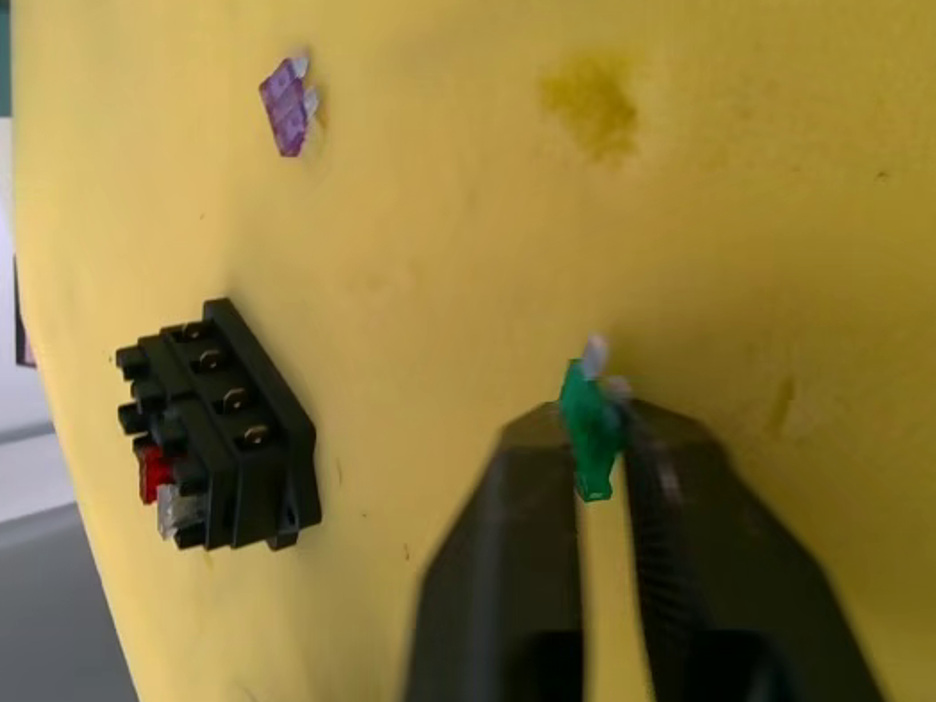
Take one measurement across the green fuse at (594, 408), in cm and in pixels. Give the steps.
Physical size ≈ 2.4 cm
Edges: (594, 336), (594, 501)
Apparent size = 501 - 336 = 165 px
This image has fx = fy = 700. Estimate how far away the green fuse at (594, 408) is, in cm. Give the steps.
Depth = focal length × physical size / apparent size = 700 × 2.4 / 165 = 10.2 cm
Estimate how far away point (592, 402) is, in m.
0.10
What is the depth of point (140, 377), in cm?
21.4
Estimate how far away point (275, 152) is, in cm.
17.3
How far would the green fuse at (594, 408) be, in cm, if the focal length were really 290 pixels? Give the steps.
Depth = focal length × physical size / apparent size = 290 × 2.4 / 165 = 4.2 cm
